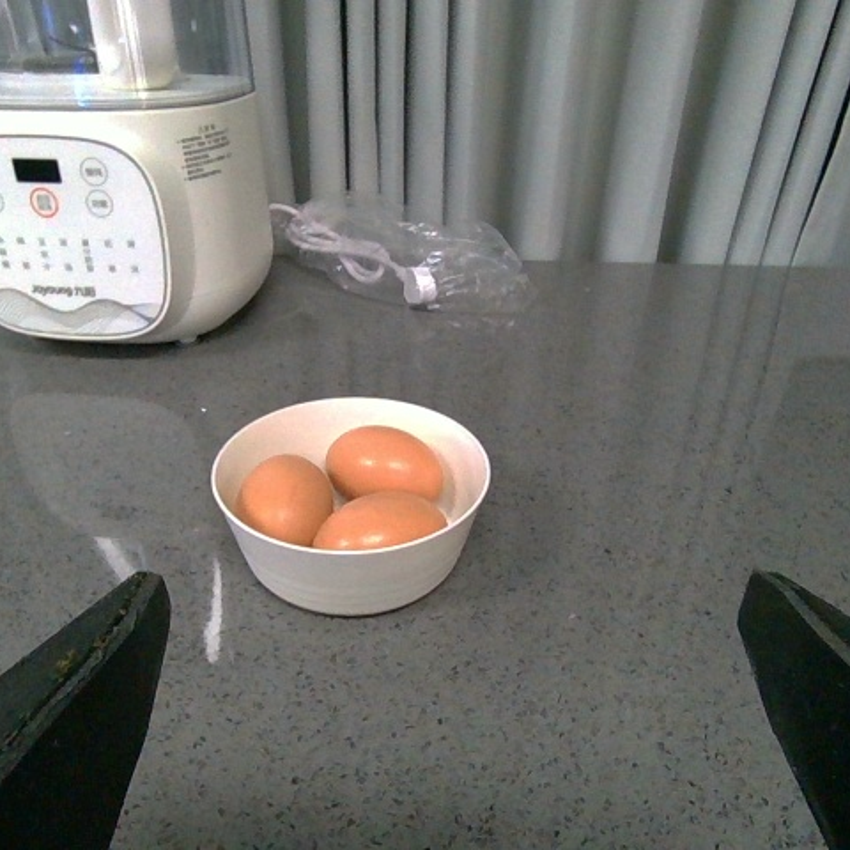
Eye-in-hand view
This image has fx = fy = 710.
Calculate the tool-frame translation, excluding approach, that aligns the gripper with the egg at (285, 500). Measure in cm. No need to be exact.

5 left, 10 down

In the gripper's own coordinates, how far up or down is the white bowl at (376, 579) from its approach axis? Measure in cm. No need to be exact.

12 down

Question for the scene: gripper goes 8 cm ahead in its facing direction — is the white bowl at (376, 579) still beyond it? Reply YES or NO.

YES

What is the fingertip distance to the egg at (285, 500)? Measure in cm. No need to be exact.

20

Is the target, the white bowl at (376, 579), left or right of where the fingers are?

left

